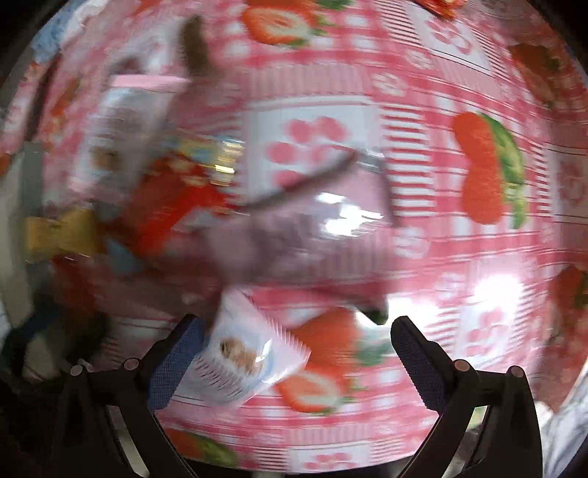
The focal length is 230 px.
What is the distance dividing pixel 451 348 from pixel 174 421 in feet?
0.843

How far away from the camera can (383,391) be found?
142mm

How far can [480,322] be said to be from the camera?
0.131 metres

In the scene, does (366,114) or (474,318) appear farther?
(474,318)

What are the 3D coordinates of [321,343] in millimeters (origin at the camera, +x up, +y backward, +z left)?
(-57, -132, -16)

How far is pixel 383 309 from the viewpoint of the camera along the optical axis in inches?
5.05

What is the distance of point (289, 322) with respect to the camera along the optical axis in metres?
0.130

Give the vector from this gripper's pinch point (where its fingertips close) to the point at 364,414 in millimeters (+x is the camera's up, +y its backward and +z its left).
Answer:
(-99, -18, -56)

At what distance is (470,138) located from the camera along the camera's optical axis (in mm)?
107

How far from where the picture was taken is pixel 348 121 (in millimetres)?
108

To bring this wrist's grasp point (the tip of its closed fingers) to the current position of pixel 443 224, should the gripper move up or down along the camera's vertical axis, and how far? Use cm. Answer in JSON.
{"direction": "up", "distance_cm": 5.3}

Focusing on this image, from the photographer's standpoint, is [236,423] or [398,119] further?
[236,423]

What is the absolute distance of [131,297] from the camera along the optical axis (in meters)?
0.127

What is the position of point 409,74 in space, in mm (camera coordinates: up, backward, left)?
(114, -100, -74)

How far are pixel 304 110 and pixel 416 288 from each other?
0.404 ft

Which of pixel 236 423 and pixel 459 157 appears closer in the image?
pixel 459 157

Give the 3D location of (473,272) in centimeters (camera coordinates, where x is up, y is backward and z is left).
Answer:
(-1.5, -12.4, -12.5)

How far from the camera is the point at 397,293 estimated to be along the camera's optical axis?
4.97 inches

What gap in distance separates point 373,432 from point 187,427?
0.582 ft

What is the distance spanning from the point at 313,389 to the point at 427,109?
20.4cm

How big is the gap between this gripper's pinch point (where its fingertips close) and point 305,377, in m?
0.050

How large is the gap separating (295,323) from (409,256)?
0.255ft

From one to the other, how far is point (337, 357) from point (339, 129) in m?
0.137

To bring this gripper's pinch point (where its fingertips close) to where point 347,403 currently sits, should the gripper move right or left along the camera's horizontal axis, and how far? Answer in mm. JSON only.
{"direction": "right", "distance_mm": 39}

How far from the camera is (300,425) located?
149 mm
